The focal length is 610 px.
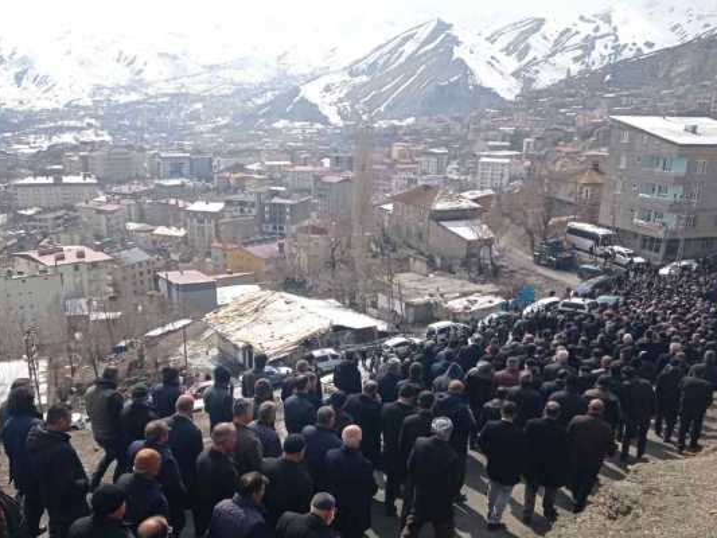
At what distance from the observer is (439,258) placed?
116ft

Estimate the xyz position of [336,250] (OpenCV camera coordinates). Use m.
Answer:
(-1.41, -1.18, 39.76)

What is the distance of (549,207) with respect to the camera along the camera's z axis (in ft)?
108

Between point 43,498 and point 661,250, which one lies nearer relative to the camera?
point 43,498

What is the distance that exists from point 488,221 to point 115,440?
35425 millimetres

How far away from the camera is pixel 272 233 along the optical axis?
196 ft

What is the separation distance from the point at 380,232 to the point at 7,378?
27.2m

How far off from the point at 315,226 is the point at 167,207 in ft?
100.0

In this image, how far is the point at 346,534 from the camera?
4.78 metres

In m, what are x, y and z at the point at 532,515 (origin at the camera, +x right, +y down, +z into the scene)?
(1.65, 2.35, 5.83)

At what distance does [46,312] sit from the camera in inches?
1427

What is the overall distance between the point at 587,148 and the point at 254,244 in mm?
37940

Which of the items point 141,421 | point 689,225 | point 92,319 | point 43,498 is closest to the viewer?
point 43,498

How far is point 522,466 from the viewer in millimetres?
5447

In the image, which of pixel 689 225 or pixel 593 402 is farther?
pixel 689 225

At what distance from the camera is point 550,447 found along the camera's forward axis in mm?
5538

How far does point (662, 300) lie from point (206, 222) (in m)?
47.5

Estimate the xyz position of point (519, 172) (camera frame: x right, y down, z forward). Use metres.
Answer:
(18.03, -10.75, 68.44)

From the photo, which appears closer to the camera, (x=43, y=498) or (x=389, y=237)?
(x=43, y=498)

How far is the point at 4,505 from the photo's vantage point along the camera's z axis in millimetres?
3809

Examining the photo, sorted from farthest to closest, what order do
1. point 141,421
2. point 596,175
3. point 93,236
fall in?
point 93,236
point 596,175
point 141,421

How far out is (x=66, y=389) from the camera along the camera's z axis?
2116cm

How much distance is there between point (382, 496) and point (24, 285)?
37240 millimetres
